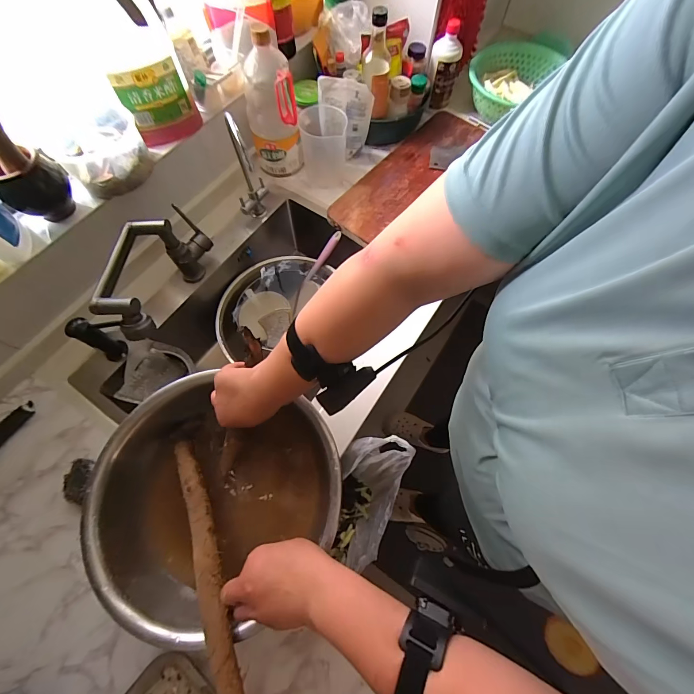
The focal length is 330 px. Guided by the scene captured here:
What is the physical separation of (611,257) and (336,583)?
1.147ft

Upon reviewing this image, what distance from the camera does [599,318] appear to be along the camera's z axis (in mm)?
178

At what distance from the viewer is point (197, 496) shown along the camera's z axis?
491mm

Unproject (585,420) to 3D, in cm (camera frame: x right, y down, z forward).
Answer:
(13.2, 4.1, 18.5)

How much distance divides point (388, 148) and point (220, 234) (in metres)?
0.512

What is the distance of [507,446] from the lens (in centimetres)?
23.6

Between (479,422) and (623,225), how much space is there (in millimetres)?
219

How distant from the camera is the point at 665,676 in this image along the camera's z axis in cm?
14.7

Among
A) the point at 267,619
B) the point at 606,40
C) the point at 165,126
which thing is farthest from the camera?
the point at 165,126

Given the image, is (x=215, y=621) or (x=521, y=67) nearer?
(x=215, y=621)

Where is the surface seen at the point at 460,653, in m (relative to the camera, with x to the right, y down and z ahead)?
(0.092, 0.248, 0.269)

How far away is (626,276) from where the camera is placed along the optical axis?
0.542 ft

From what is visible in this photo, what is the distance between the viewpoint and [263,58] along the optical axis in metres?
0.643

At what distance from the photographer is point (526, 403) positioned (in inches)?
8.79

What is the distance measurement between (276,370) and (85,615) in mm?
506

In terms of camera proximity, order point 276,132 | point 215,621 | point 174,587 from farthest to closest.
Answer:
point 276,132
point 174,587
point 215,621

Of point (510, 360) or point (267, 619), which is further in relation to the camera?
point (267, 619)

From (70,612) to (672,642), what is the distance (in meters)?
0.716

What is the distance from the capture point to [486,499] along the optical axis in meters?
0.331

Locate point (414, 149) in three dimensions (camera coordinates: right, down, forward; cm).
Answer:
(17.5, -51.6, 86.9)

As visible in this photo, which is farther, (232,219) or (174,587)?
(232,219)

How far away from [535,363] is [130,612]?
53.8 cm

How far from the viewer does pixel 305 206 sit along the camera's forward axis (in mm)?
837
